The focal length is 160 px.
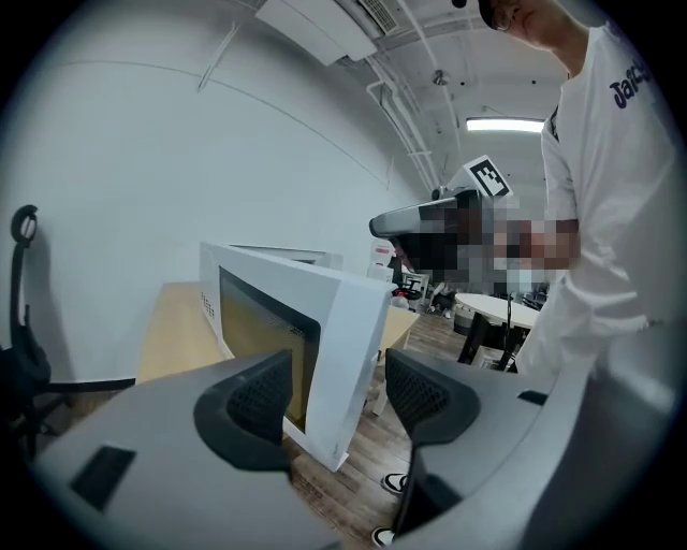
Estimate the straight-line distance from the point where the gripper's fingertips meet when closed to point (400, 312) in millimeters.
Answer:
833

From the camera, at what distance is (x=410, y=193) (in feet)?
11.55

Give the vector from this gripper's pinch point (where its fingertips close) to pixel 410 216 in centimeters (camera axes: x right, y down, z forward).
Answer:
(7.2, -11.8, 6.5)

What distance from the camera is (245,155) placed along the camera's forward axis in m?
0.95

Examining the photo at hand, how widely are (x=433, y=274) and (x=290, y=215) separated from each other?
139.6 cm

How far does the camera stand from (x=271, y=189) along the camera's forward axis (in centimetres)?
117.9

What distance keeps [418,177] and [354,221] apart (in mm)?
3224

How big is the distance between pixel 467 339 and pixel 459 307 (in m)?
1.18

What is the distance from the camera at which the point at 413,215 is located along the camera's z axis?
0.17 m

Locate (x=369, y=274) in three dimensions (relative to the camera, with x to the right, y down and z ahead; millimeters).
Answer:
(453, 42, 2577)

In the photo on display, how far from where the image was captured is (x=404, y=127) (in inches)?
72.74

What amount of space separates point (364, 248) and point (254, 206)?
1638mm

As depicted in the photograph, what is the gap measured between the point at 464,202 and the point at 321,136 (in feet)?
6.12

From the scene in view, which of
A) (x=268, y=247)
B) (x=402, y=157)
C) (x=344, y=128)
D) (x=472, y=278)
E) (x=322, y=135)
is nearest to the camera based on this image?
(x=472, y=278)

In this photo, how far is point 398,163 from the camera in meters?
2.83

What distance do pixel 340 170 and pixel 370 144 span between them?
92.1 cm

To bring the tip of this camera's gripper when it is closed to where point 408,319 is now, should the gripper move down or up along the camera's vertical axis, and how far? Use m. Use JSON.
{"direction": "down", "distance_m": 0.184}

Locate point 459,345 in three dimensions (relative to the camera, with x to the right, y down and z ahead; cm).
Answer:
(174.6, 108.7, 196.5)

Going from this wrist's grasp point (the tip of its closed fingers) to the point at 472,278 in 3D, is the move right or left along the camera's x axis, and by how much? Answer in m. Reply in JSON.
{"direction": "right", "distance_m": 0.159}

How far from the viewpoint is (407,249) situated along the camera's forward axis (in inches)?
8.25

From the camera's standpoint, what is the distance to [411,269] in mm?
224

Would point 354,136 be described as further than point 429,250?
Yes

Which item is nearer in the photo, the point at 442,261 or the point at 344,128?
the point at 442,261

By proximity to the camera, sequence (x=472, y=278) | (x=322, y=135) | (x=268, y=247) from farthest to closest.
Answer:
1. (x=322, y=135)
2. (x=268, y=247)
3. (x=472, y=278)

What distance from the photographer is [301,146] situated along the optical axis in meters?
1.28

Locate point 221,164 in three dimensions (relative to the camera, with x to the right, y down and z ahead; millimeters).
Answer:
(-827, -740, 849)

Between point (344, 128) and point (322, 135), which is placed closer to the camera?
point (322, 135)
